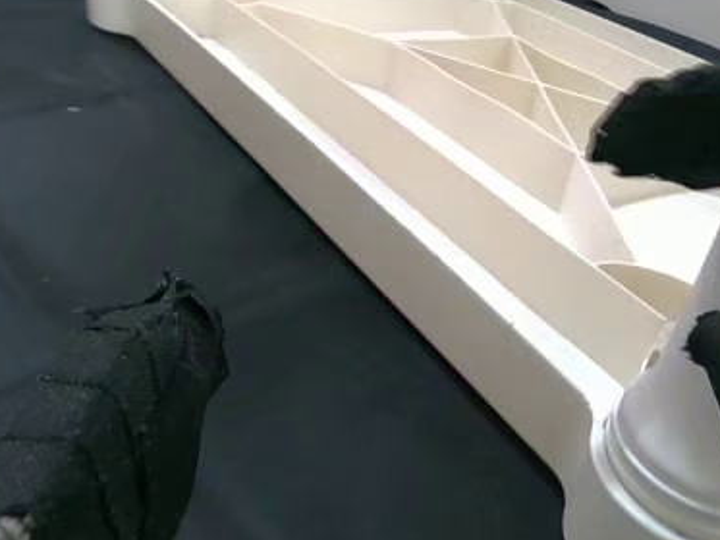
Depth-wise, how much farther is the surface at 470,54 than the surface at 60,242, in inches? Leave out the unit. 8.2
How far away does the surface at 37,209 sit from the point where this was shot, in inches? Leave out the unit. 11.9
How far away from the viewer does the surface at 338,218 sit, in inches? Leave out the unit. 11.6
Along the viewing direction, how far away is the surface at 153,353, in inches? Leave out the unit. 3.3
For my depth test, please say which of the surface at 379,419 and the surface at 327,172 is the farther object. surface at 327,172
